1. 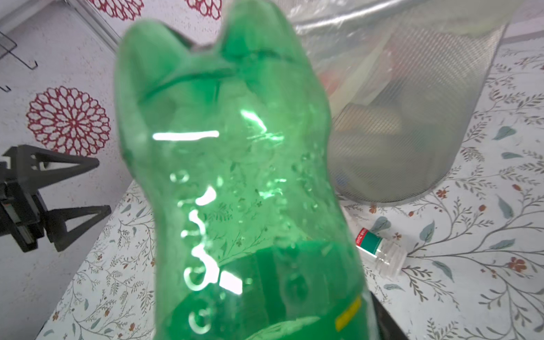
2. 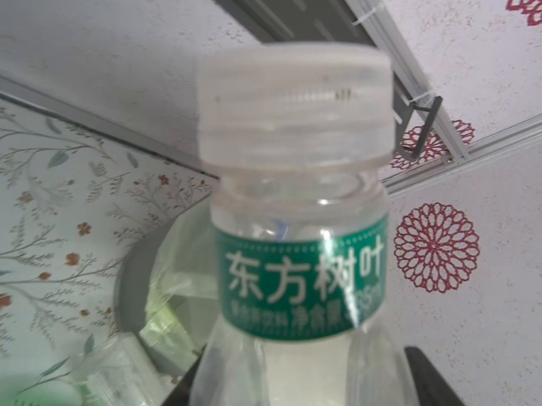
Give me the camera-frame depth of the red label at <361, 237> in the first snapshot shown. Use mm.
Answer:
288
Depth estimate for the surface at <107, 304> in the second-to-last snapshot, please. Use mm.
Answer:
479
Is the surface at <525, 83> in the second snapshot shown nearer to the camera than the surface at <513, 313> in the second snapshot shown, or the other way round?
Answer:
surface at <525, 83> in the second snapshot shown
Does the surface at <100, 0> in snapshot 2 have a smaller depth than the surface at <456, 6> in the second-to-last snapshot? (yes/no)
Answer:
No.
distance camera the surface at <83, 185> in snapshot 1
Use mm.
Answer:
663
